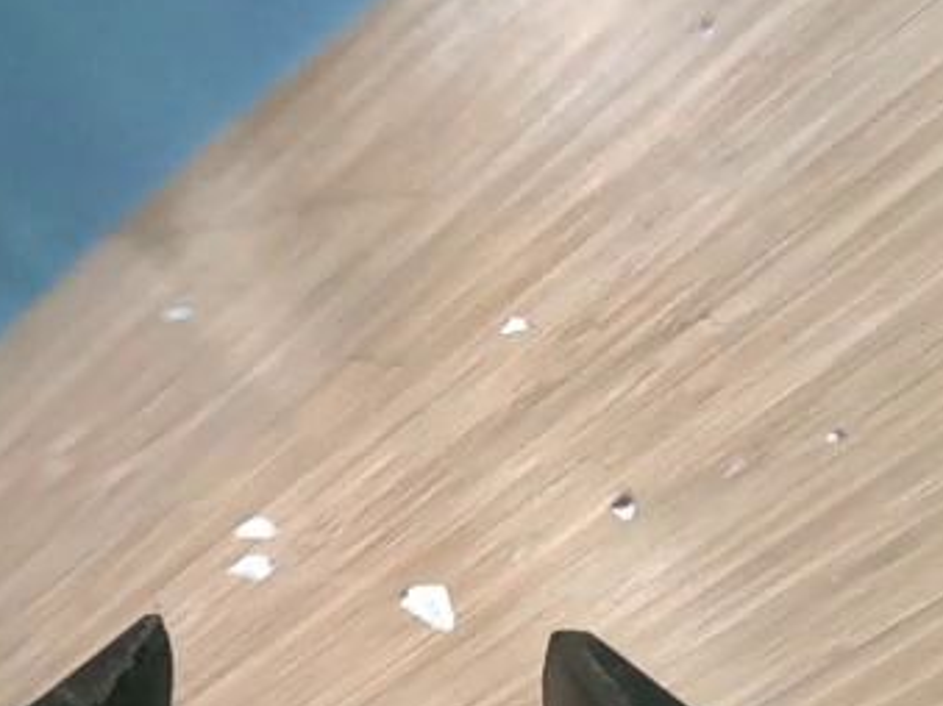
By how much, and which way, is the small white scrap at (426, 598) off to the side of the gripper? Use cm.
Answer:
Looks like 1.2 centimeters to the right.
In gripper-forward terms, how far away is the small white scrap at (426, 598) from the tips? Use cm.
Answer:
I'd say 5.6 centimeters.
